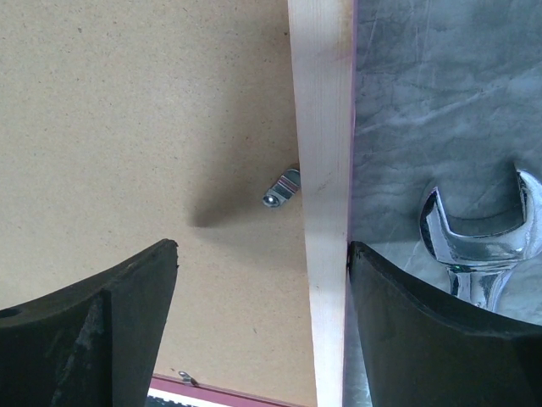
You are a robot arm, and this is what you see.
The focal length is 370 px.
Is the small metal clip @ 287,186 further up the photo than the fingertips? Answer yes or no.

Yes.

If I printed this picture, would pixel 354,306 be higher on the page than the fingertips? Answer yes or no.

No.

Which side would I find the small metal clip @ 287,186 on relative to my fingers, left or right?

Right.

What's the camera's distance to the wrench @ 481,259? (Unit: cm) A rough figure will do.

Around 14 cm.

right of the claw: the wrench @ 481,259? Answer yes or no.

Yes.

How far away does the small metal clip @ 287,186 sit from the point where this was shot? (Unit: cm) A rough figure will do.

Around 15 cm.

